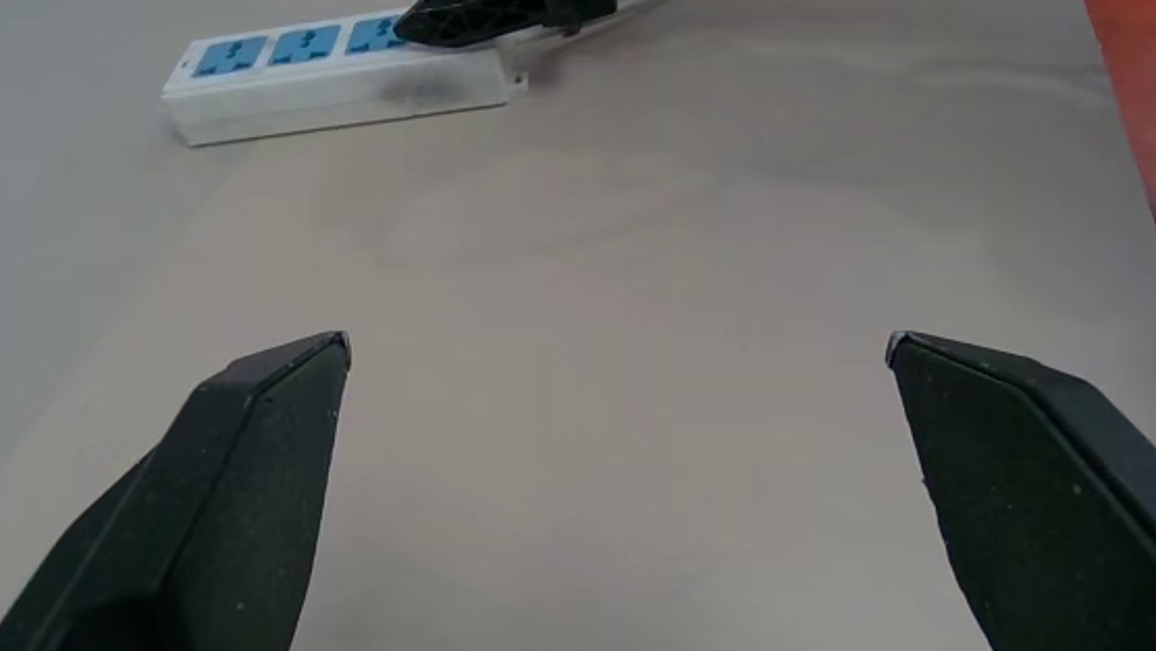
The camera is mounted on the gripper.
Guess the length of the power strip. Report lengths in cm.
17.3
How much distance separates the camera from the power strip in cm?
39.7
